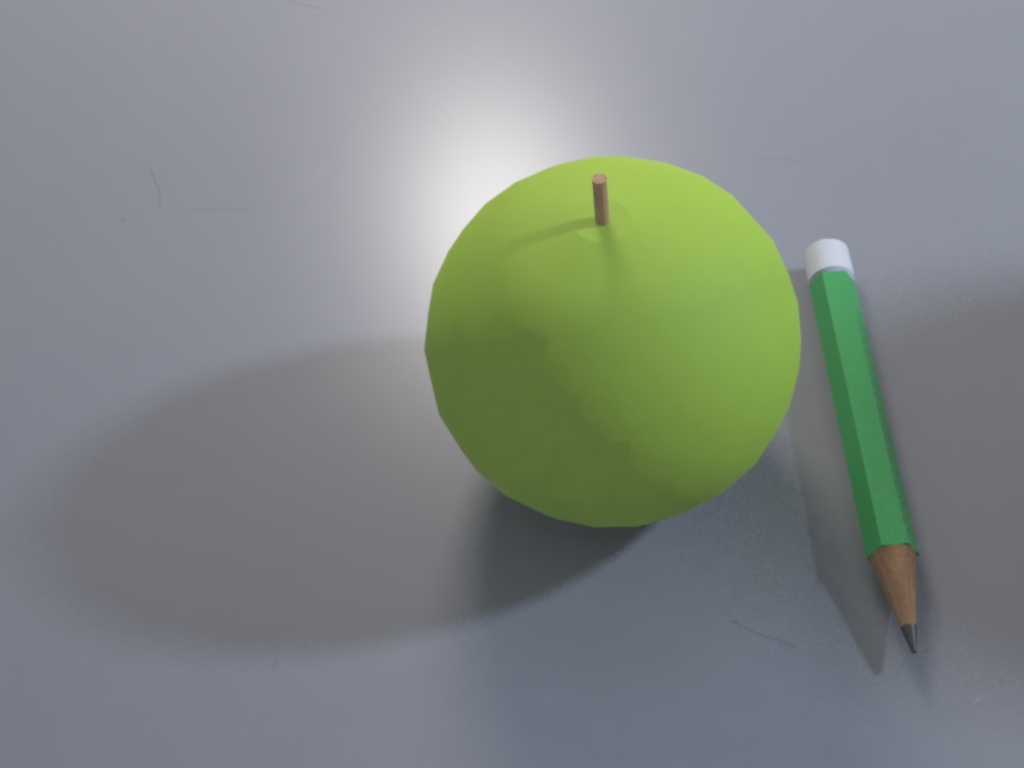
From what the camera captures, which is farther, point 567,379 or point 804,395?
point 804,395

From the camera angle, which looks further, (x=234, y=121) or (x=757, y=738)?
(x=234, y=121)

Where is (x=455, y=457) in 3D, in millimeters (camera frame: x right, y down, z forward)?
(-12, 15, 328)

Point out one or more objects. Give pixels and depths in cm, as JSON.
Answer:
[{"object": "pencil", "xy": [864, 430], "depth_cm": 31.1}]

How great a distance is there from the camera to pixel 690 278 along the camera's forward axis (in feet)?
0.887

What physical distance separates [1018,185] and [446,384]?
0.153 metres

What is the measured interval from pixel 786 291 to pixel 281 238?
0.136m

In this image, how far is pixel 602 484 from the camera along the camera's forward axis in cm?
27.7

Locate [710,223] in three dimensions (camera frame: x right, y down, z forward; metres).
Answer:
(0.035, -0.028, 0.278)

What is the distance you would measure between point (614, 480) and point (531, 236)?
45mm

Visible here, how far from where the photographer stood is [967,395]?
0.325 m

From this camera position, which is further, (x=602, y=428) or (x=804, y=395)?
(x=804, y=395)

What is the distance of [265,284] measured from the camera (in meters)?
0.364

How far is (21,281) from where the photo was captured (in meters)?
0.372

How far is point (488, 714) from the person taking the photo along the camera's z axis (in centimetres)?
29.1

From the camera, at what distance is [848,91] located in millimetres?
385

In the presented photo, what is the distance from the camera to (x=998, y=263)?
346 mm
